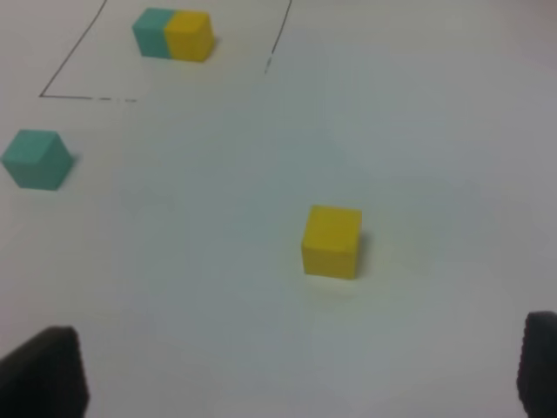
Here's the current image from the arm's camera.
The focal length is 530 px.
How much more must the gripper move forward for its fingers to be level with the yellow cube @ (x=331, y=241)? Report lengths in inches.
9.7 inches

The yellow cube @ (x=331, y=241) is on the left or the right of the end effector?
right

